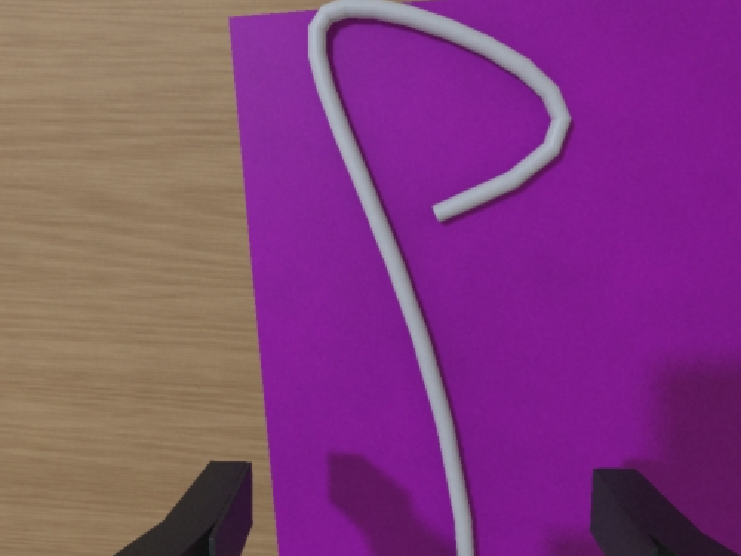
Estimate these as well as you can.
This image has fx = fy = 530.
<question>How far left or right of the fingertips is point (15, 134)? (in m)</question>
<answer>Left by 0.135 meters.</answer>
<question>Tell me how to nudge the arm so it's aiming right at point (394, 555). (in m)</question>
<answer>Left by 0.006 meters; down by 0.051 meters.</answer>
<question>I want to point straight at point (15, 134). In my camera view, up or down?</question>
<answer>Up.</answer>
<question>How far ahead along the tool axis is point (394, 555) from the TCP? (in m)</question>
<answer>~0.046 meters.</answer>
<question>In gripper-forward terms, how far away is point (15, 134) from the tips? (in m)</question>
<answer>~0.046 meters.</answer>
